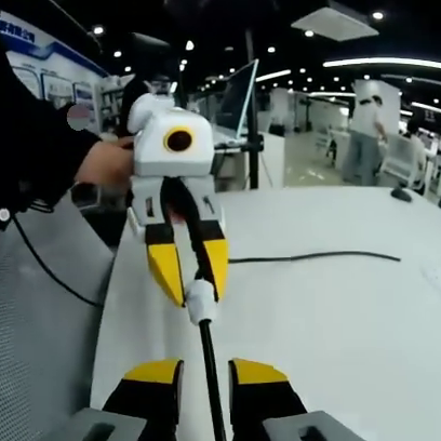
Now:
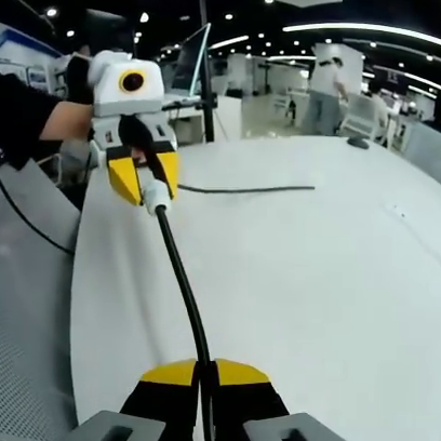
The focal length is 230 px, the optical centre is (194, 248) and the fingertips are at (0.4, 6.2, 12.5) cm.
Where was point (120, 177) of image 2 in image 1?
[161, 270]
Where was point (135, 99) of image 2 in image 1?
[181, 161]
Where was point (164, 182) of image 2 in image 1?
[210, 281]
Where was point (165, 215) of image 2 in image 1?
[209, 330]
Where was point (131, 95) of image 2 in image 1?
[176, 156]
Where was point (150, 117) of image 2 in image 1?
[197, 182]
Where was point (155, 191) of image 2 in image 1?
[199, 298]
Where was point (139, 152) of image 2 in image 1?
[181, 220]
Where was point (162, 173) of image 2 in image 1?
[208, 267]
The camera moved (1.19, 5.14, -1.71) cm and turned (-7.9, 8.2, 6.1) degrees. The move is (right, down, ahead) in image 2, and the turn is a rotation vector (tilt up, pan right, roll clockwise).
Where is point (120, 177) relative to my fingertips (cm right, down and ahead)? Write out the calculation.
In image 1: (161, 270)
Lens distortion: too large to triangulate
Estimated depth ~ 19.1 cm
Right of the camera ~ -6.6 cm
Down from the camera ~ -6.3 cm
Offset = (right, down, depth) - fingertips = (-6.6, -6.3, 19.1) - (0.4, 6.2, 12.5) = (-7.0, -12.5, 6.6) cm
Would closing now pinch that exact spot? no
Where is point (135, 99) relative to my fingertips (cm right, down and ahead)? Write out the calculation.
In image 1: (181, 161)
Lens distortion: too large to triangulate
Estimated depth ~ 20.2 cm
Right of the camera ~ -6.3 cm
Down from the camera ~ -15.9 cm
Offset = (right, down, depth) - fingertips = (-6.3, -15.9, 20.2) - (0.4, 6.2, 12.5) = (-6.7, -22.1, 7.7) cm
Would closing now pinch that exact spot? no
